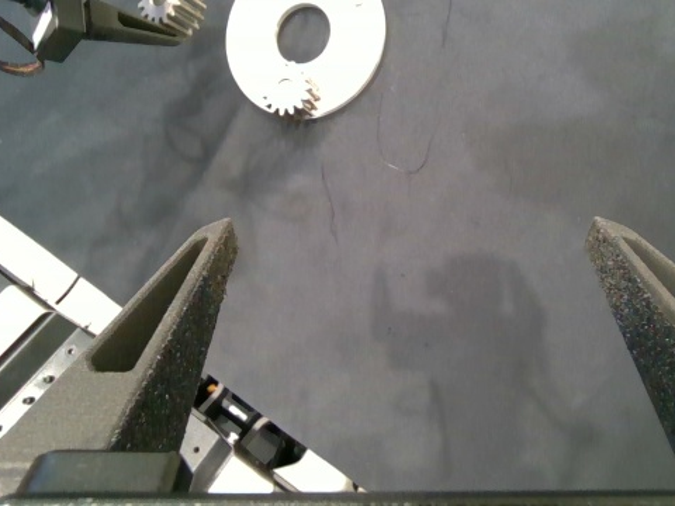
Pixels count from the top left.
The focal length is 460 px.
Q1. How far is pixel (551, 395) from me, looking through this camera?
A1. 32.9 centimetres.

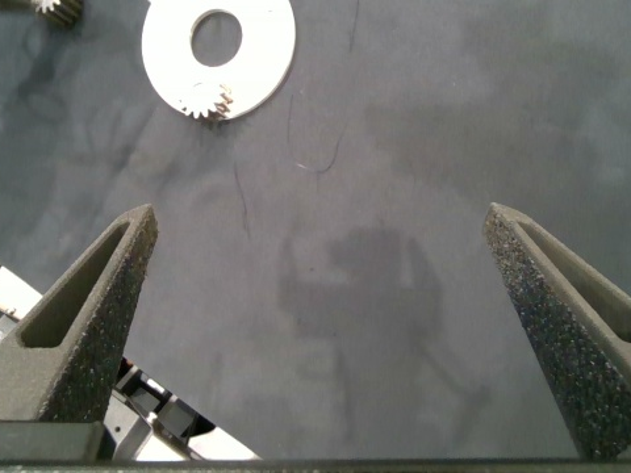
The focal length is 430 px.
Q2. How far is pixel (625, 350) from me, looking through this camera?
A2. 8.0 centimetres.

